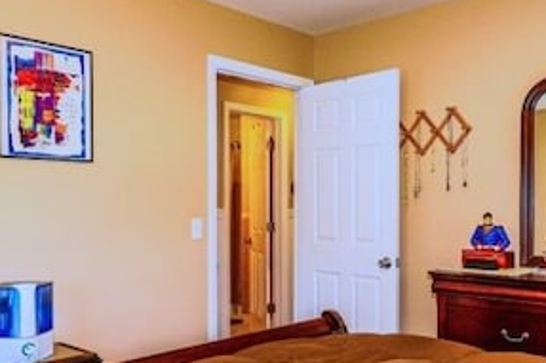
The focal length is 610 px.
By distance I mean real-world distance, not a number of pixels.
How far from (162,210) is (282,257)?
215 cm

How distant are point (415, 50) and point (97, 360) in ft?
8.29

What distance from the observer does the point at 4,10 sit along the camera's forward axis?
2872 millimetres

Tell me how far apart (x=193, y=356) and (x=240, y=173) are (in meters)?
4.35

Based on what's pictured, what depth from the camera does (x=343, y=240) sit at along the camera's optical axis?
381 centimetres

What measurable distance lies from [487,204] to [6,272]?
97.5 inches

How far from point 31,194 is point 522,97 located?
2530 millimetres

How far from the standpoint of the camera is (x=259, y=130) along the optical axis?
6.09m

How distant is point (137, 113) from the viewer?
3.32m

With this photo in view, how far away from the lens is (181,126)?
3.51m

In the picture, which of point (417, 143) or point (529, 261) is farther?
point (417, 143)

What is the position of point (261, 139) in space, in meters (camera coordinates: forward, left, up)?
(5.99, 0.10, 0.38)

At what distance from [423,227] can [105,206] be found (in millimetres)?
1834

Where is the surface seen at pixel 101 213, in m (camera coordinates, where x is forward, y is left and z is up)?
(3.14, 0.85, -0.17)

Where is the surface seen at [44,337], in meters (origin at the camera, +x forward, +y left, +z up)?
(2.51, 0.93, -0.64)

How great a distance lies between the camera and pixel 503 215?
10.8ft

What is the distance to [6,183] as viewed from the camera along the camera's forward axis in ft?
9.26

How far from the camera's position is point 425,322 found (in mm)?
3572

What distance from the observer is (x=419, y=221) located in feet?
12.1

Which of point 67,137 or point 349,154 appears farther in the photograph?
point 349,154

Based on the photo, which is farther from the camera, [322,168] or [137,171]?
[322,168]
